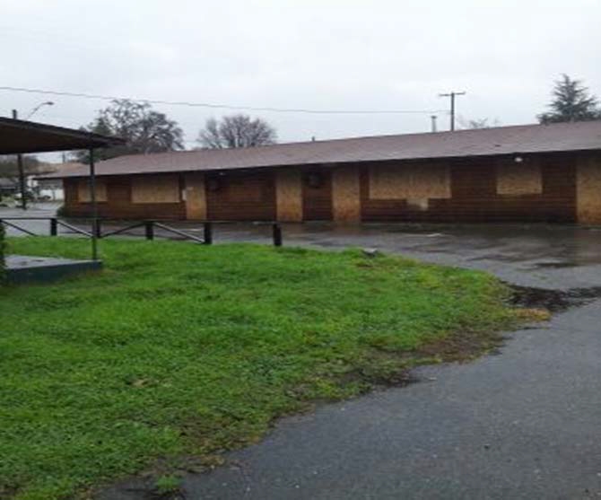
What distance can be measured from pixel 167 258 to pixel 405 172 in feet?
53.1

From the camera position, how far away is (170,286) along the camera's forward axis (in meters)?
10.6

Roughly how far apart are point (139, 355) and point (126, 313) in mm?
1730

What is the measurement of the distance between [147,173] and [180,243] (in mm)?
18714

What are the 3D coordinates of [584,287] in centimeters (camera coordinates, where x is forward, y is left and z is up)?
(1172, -417, -55)

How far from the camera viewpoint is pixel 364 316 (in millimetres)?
8898

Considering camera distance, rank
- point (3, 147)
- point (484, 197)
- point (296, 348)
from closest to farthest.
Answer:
point (296, 348) → point (3, 147) → point (484, 197)

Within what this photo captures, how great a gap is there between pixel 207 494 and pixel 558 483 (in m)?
1.86

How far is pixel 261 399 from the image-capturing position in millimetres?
5859

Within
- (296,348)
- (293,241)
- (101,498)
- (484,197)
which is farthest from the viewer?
(484,197)

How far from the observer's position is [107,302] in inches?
375

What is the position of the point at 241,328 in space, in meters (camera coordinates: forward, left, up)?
(8.00, 0.59, -0.78)

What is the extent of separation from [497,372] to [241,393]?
225 cm

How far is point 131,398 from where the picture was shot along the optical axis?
5.75 meters

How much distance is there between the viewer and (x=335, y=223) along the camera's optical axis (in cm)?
3028

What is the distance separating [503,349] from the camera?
768 cm

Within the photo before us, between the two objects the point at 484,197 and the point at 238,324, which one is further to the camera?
the point at 484,197

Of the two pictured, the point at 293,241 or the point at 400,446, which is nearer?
the point at 400,446

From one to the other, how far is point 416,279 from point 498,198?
15890 millimetres

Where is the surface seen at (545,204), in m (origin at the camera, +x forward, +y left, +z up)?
(25.91, -7.97, 1.49)

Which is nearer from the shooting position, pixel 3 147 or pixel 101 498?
pixel 101 498

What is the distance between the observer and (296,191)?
32156mm

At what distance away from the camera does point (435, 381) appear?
651 centimetres
